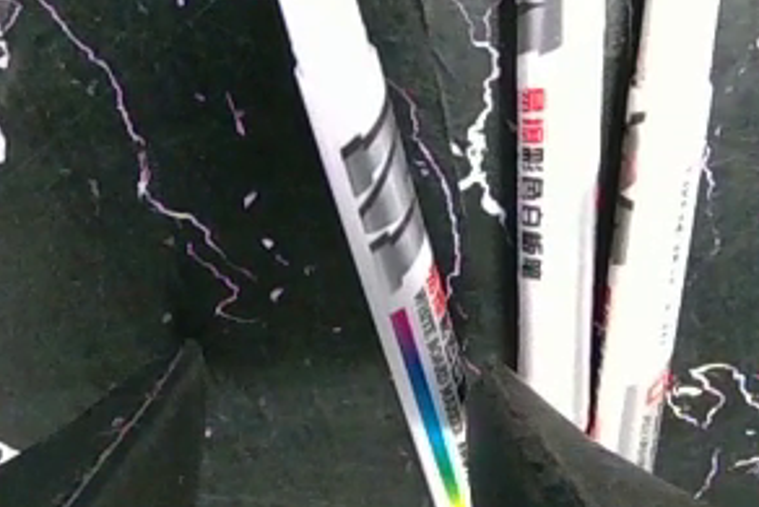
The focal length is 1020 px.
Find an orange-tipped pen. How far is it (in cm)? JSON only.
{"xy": [664, 133], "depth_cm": 12.7}
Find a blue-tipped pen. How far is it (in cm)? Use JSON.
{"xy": [349, 167], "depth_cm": 12.4}
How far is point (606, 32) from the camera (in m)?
0.127
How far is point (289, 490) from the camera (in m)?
0.171
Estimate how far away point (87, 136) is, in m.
0.128
